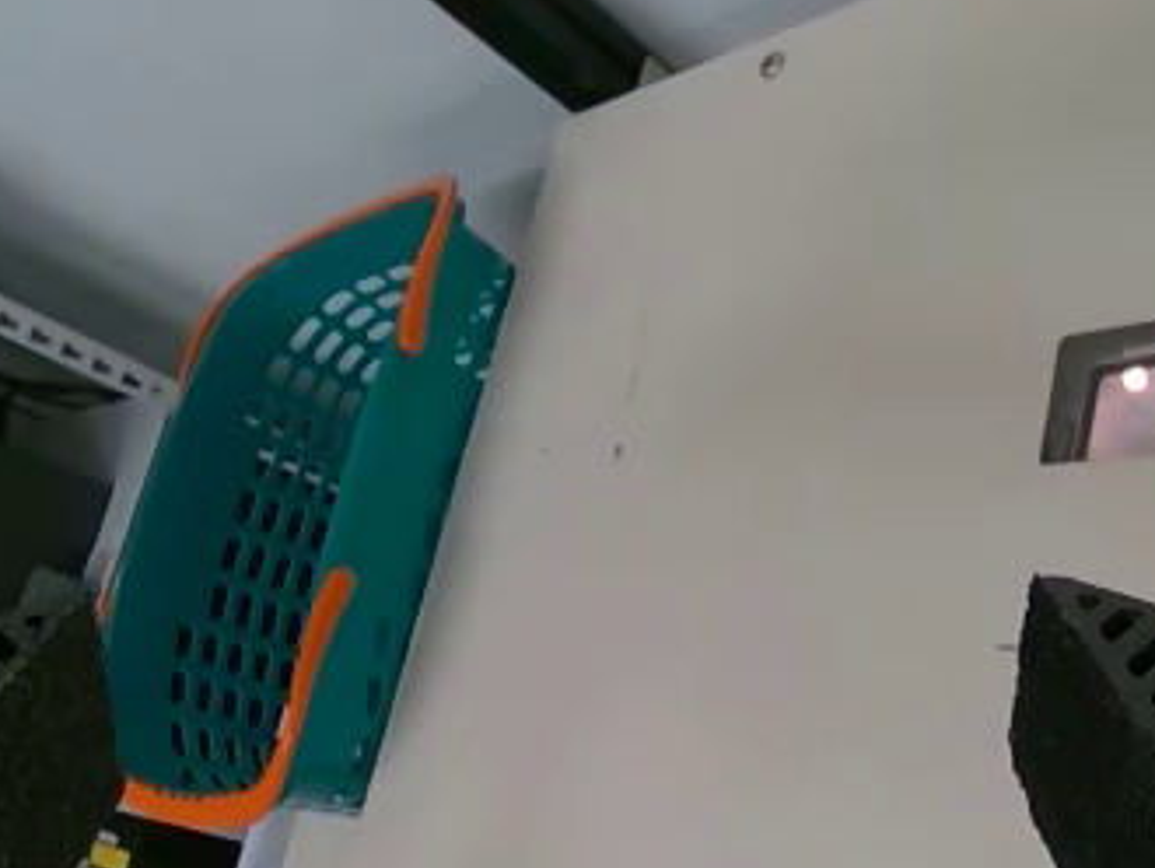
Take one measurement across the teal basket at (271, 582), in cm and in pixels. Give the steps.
Physical span ≈ 39.6 cm
Edges: (201, 828), (378, 205)
Span in the image = √((378 - 201)² + (828 - 205)²) = 648 px
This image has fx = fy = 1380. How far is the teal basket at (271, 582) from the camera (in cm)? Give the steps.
Depth = focal length × physical span / span in the image = 1380 × 39.6 / 648 = 84.3 cm
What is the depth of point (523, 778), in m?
0.64
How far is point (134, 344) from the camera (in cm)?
151.5
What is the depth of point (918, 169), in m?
0.58
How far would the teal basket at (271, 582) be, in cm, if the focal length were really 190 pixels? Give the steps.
Depth = focal length × physical span / span in the image = 190 × 39.6 / 648 = 11.6 cm
